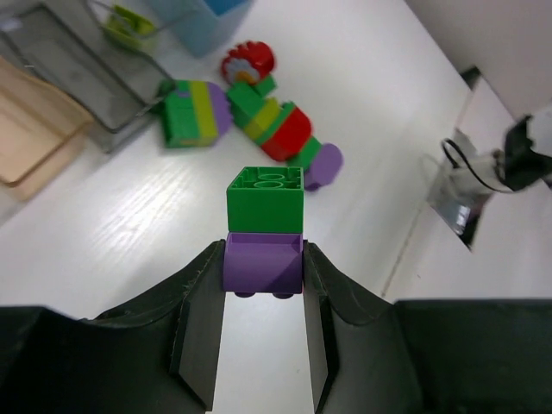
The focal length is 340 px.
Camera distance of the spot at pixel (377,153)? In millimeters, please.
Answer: approx. 525 millimeters
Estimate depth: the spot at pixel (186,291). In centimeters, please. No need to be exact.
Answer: approx. 9 centimeters
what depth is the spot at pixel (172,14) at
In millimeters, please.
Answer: approx. 373 millimeters
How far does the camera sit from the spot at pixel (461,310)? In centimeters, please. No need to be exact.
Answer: approx. 3 centimeters
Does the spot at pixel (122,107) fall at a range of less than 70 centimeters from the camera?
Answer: yes
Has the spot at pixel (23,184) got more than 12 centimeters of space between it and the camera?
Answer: yes
